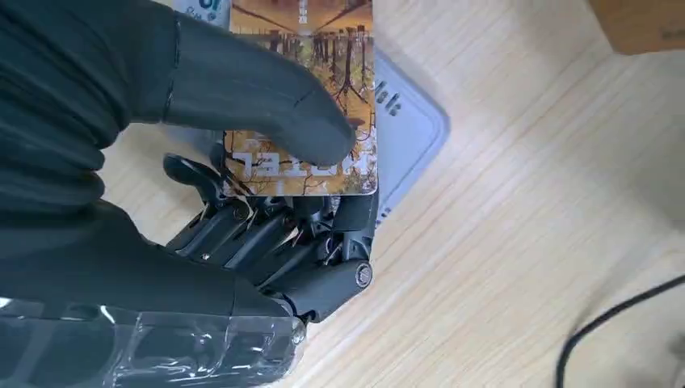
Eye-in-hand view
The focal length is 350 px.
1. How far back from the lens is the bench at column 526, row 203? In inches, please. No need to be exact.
about 8 in
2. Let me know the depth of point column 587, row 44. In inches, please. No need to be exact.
about 8 in
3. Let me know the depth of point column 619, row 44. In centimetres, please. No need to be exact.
about 19 cm
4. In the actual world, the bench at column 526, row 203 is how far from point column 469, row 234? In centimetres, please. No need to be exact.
about 4 cm
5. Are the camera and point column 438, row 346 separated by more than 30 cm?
no
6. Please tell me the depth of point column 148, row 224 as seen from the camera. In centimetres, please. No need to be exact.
about 17 cm
